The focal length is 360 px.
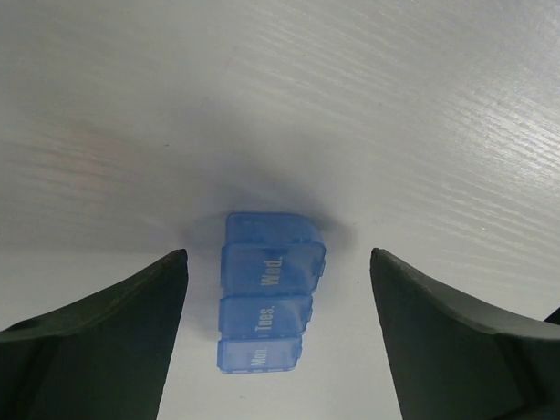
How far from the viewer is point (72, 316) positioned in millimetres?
83

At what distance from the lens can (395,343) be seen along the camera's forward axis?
11.6cm

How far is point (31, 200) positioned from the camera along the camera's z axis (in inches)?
5.24

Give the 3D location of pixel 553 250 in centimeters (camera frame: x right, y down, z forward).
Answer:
(14.8, 2.2, 18.9)

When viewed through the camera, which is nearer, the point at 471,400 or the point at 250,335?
the point at 471,400

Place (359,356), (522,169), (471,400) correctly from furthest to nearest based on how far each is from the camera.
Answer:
(359,356), (522,169), (471,400)

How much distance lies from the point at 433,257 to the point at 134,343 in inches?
5.66

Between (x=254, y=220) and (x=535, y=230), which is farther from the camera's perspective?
(x=535, y=230)

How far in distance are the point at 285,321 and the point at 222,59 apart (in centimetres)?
10.7

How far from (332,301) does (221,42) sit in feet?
0.444

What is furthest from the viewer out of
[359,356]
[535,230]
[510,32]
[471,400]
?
[359,356]

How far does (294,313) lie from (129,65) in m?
0.113

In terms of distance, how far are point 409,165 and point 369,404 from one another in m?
0.205

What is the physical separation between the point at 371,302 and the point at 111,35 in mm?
168

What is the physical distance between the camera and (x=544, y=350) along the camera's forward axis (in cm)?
4.9

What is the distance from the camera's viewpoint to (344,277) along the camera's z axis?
179mm

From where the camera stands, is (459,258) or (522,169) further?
(459,258)

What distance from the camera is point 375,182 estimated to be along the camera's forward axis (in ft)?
0.486

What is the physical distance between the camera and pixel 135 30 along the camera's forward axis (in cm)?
10.6

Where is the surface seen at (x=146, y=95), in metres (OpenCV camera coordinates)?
(-0.044, -0.038, 0.117)

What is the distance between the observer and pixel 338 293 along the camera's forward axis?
0.610 ft

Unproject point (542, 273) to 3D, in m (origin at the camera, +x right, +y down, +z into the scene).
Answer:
(0.150, 0.037, 0.200)

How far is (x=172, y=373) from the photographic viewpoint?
0.208 metres
